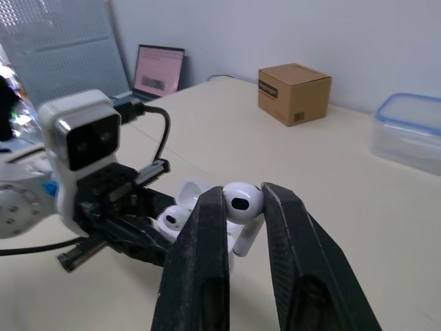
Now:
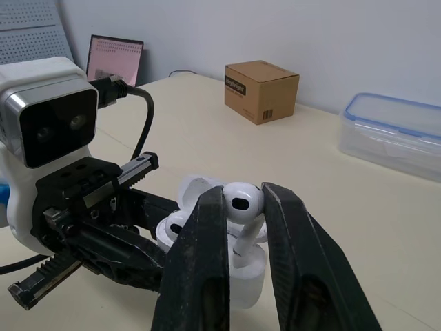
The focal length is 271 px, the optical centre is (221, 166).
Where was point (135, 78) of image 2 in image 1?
[177, 84]
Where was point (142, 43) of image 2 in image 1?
[183, 50]
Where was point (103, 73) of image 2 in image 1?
[148, 79]
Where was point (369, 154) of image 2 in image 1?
[401, 156]
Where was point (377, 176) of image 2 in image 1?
[409, 179]
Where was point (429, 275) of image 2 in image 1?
out of view
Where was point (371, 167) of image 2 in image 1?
[403, 169]
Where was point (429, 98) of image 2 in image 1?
out of view
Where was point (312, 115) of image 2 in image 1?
[346, 116]
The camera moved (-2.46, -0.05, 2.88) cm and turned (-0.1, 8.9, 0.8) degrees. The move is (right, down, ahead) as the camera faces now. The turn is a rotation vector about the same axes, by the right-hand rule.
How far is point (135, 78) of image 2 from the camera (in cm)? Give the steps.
Match in image 1: (177, 84)
Lens distortion: small
With the camera's turn undone = (177, 84) rotated by (0.1, -8.9, -0.8) degrees = (131, 81)
Parallax in x = 131 - 135 = -4 px, too small to triangulate
Depth by eye: about 94.3 cm
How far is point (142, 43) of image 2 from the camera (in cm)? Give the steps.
Match in image 1: (183, 50)
Lens distortion: small
With the camera's turn undone = (183, 50) rotated by (0.1, -8.9, -0.8) degrees = (137, 46)
Parallax in x = 137 - 142 = -5 px, too small to triangulate
Depth by eye: about 91.6 cm
